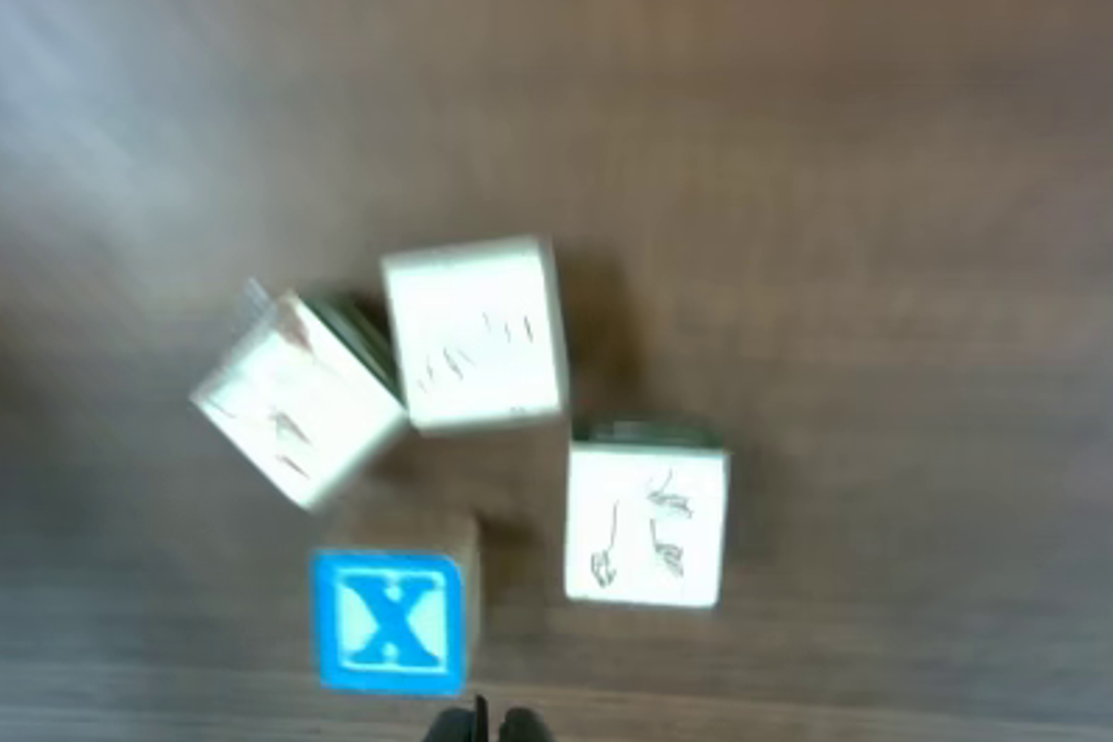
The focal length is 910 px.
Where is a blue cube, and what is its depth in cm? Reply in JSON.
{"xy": [391, 601], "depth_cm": 17.5}
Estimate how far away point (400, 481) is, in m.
0.207
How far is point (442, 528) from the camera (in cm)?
20.7
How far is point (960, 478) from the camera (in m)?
0.193
